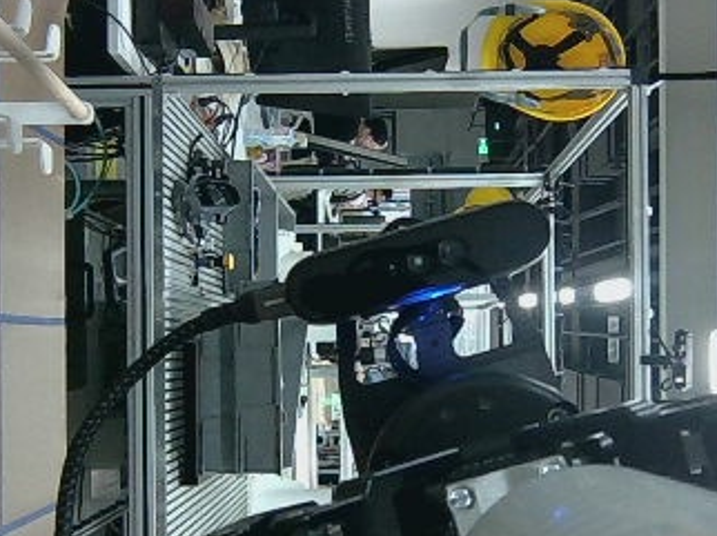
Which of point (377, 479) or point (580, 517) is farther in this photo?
point (377, 479)

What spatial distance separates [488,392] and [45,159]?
0.64 m

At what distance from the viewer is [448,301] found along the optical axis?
329 millimetres

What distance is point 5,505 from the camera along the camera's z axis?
1146 mm

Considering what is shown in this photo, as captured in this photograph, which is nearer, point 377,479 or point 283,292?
point 377,479

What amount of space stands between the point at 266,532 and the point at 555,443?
81 millimetres

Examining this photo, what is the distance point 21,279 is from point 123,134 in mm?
902

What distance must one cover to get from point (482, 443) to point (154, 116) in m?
1.80

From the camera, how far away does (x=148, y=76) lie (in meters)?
2.00

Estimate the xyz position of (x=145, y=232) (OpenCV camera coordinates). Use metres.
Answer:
(-0.402, -0.066, 1.972)

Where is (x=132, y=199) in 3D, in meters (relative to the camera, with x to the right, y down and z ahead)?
(-0.427, -0.129, 1.977)

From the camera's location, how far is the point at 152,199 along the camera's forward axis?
1.98m

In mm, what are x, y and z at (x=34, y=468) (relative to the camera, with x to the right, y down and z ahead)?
(-395, 244, 1248)

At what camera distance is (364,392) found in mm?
324

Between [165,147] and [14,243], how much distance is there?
85.2 centimetres

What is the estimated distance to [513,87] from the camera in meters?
1.98

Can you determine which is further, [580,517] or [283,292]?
[283,292]

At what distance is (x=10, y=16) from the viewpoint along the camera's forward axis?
91.0 centimetres

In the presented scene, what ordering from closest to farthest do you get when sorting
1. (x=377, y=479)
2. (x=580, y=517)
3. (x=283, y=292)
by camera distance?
(x=580, y=517) → (x=377, y=479) → (x=283, y=292)

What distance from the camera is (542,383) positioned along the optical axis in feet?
1.01

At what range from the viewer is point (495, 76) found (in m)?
1.97

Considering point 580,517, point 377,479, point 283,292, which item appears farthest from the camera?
point 283,292

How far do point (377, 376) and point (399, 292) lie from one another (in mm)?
28
